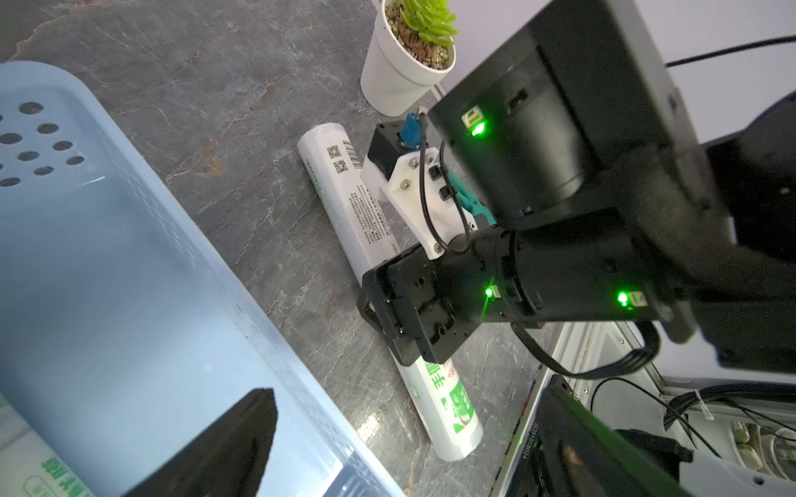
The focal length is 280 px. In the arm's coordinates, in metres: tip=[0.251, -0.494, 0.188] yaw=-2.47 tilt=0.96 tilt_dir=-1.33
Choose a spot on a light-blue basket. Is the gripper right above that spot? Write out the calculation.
Light-blue basket: at (139, 340)
Going straight down, the gripper lands at: (326, 385)
Error right in the picture ≈ -0.105 m
Error up in the picture ≈ 0.025 m
Picture right, in the arm's axes = (cos(yaw), sin(yaw)) = (cos(-2.47), sin(-2.47)) = (-0.783, -0.622)
Picture up, in the arm's axes = (-sin(yaw), cos(yaw)) = (0.622, -0.783)
Move = error right × picture right + error up × picture up = -0.105 × (-0.783, -0.622) + 0.025 × (0.622, -0.783) = (0.098, 0.046) m
Goal = tip + move = (0.251, -0.494) + (0.098, 0.046) = (0.349, -0.448) m
Distance to move = √(0.098² + 0.046²) = 0.108 m
Lined up (within 0.02 m)? 0.108 ≥ 0.02, so no
